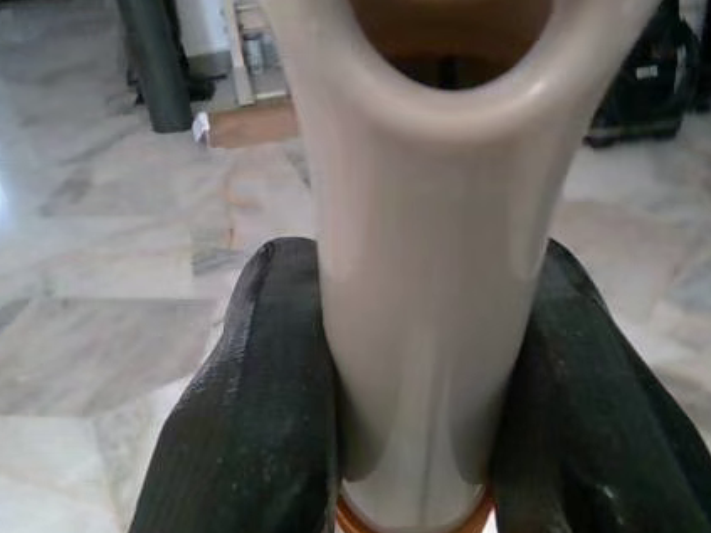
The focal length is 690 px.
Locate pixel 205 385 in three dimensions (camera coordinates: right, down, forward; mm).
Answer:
(-17, 14, 80)

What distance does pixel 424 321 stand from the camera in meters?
0.063

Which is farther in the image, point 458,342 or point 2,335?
point 2,335

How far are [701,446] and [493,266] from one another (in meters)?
0.029

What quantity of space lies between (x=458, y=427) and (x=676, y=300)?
124.0 centimetres

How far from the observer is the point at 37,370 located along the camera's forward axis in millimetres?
1198

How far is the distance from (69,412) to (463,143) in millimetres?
1181

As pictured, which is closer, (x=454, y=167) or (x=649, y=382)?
(x=454, y=167)

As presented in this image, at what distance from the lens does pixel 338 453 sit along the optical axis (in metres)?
0.075

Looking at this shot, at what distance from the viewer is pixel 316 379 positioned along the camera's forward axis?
69 mm

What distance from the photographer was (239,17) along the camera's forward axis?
2.008m

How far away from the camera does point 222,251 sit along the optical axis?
4.686 ft

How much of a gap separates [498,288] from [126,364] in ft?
3.961

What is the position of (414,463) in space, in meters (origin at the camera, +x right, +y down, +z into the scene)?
(0.007, 0.022, 0.079)

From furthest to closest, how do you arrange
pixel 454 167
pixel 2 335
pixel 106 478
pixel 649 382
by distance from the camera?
pixel 2 335 → pixel 106 478 → pixel 649 382 → pixel 454 167

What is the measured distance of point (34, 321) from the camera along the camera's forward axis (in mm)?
1304

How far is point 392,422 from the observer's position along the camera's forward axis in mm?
75

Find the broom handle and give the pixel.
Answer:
[451, 78]
